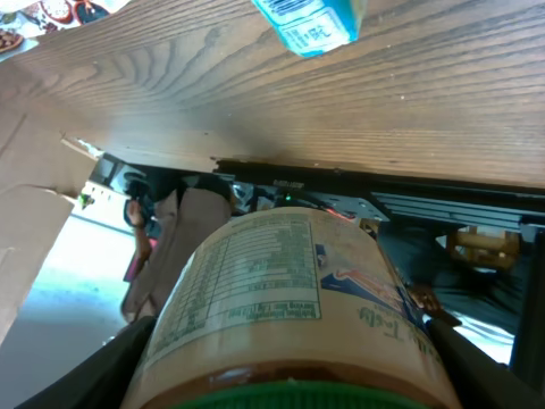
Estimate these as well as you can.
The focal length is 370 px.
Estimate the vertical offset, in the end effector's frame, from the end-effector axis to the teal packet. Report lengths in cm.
According to the wrist camera, the teal packet sits relative to the claw's center line at 7.4 centimetres up.

